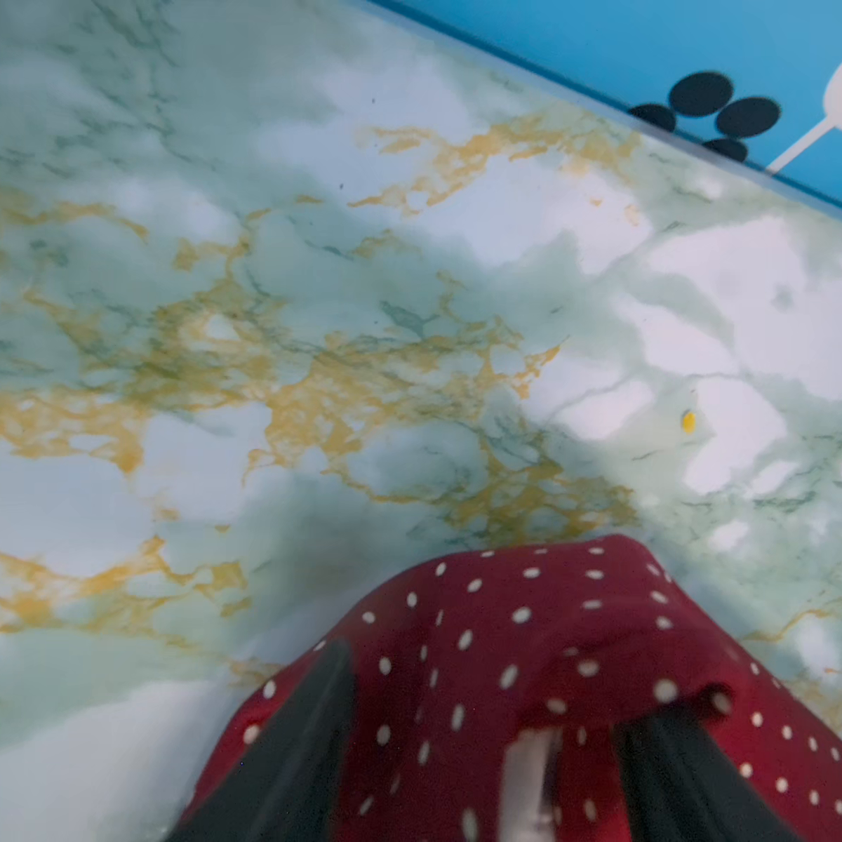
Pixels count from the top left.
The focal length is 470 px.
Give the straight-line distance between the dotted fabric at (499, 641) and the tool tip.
Roughly 0.6 inches
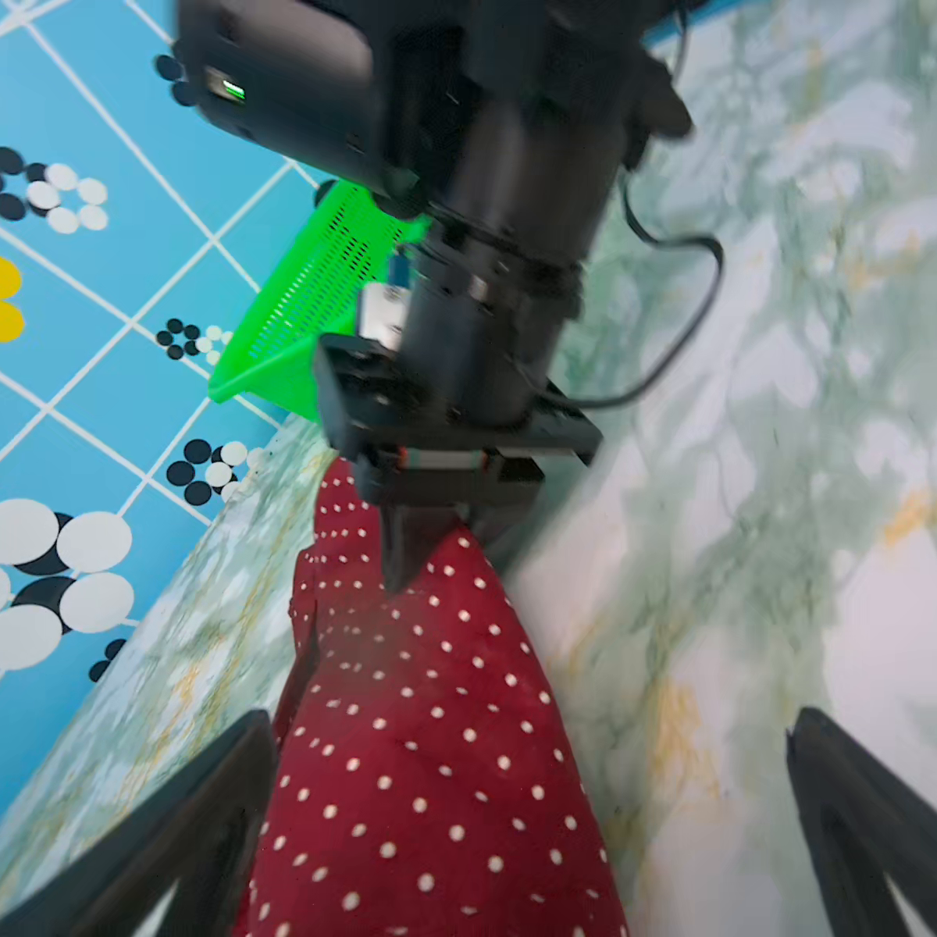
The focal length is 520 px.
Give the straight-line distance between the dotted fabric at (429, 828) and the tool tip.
Roughly 2.7 inches
